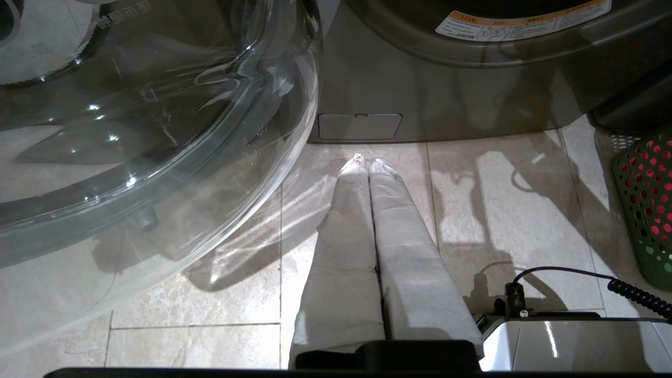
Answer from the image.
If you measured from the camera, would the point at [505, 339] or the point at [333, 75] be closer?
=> point at [505, 339]
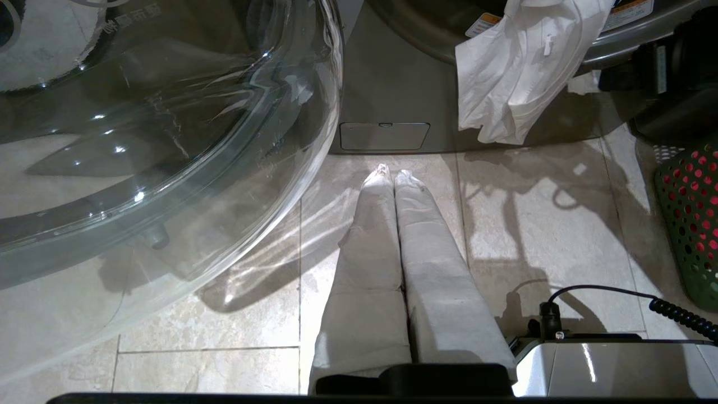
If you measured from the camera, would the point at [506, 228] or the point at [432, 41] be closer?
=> point at [432, 41]
